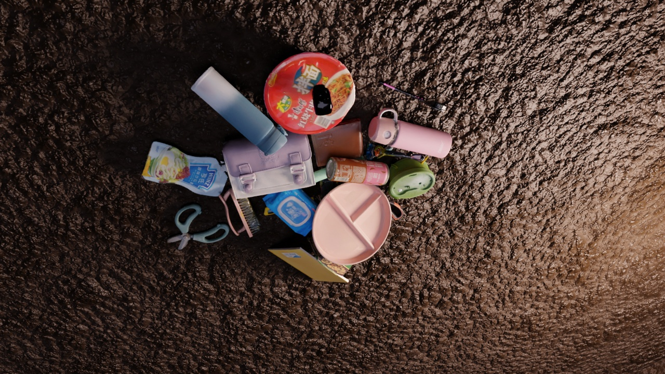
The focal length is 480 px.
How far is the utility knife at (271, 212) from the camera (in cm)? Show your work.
Edges: (265, 204), (313, 201)
Physical span across the view: about 12.7 cm
Apparent span = sqrt((313 - 265)^2 + (204 - 201)^2) = 48 px
Depth = focal length * physical span / apparent span = 480 * 12.7 / 48 = 127.0 cm
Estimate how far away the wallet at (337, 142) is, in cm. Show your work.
Edges: (313, 149), (362, 137)
Physical span across the view: about 12.2 cm
Apparent span = sqrt((362 - 313)^2 + (149 - 137)^2) = 50 px
Depth = focal length * physical span / apparent span = 480 * 12.2 / 50 = 117.1 cm
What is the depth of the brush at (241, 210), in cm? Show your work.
Edges: (229, 189), (250, 237)
Physical span across the view: about 13.5 cm
Apparent span = sqrt((250 - 229)^2 + (237 - 189)^2) = 52 px
Depth = focal length * physical span / apparent span = 480 * 13.5 / 52 = 124.6 cm
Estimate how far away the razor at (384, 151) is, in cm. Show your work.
Edges: (366, 147), (424, 161)
Physical span across the view: about 14.5 cm
Apparent span = sqrt((424 - 366)^2 + (161 - 147)^2) = 60 px
Depth = focal length * physical span / apparent span = 480 * 14.5 / 60 = 116.0 cm
